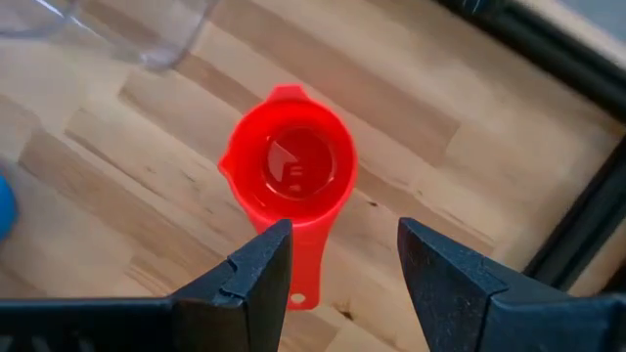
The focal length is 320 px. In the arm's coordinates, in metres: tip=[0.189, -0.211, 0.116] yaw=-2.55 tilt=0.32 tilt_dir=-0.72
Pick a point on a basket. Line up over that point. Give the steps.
Basket: pixel (118, 24)
Where the gripper would land: (348, 200)
Gap right in the image ≈ -0.175 m
Gap up in the image ≈ 0.127 m
Image right, in the arm's axes = (cos(yaw), sin(yaw)) = (cos(-2.55), sin(-2.55)) = (-0.830, -0.558)
Image up, in the arm's axes = (-sin(yaw), cos(yaw)) = (0.558, -0.830)
Move = gap right × image right + gap up × image up = -0.175 × (-0.830, -0.558) + 0.127 × (0.558, -0.830) = (0.216, -0.008) m
Target = tip + move = (0.189, -0.211) + (0.216, -0.008) = (0.405, -0.219) m
Distance to move = √(0.216² + (-0.008)²) = 0.216 m
Lined up before the move (within 0.02 m)? 0.216 ≥ 0.02, so no
